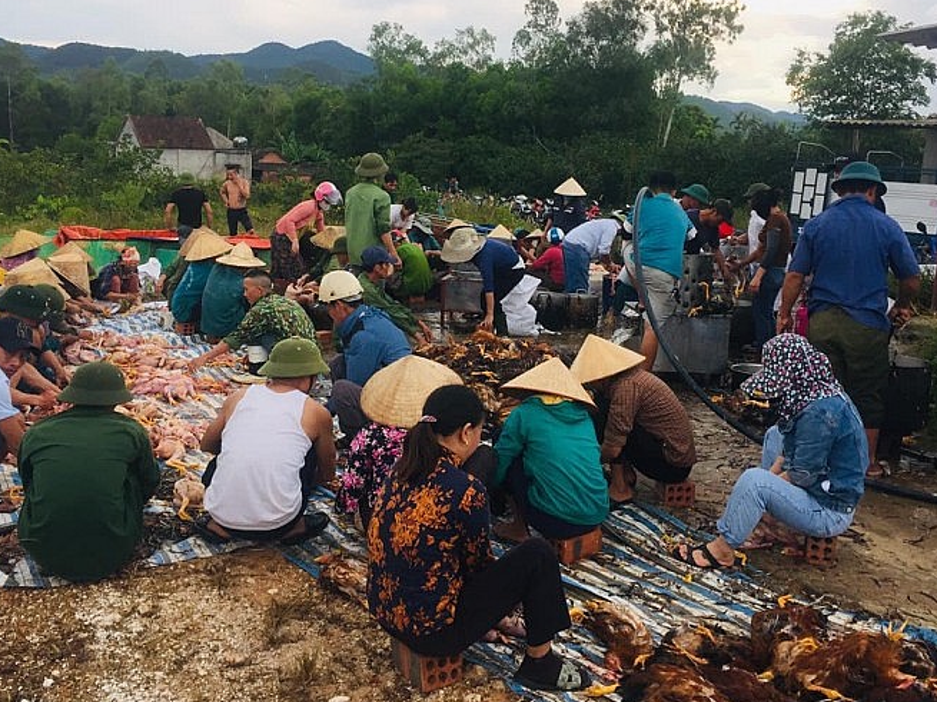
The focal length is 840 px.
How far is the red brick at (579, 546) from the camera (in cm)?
423.0
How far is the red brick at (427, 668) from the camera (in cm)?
316.8
